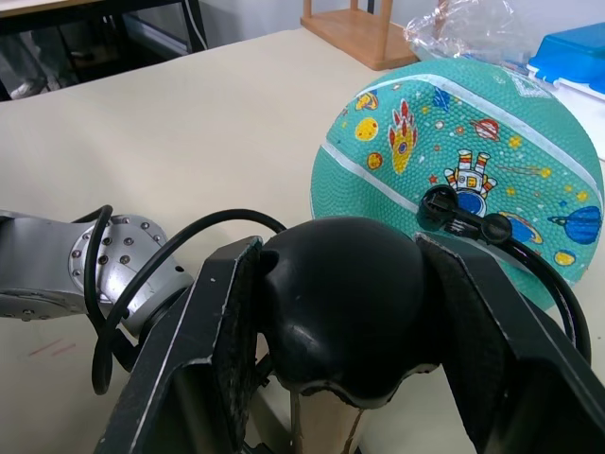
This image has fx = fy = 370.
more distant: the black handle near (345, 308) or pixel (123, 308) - pixel (123, 308)
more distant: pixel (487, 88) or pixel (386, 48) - pixel (386, 48)
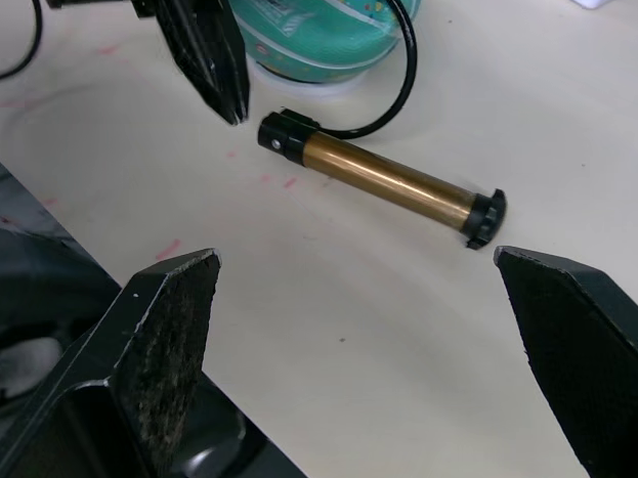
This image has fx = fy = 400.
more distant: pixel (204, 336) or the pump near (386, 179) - the pump near (386, 179)
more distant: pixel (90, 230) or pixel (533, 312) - pixel (90, 230)
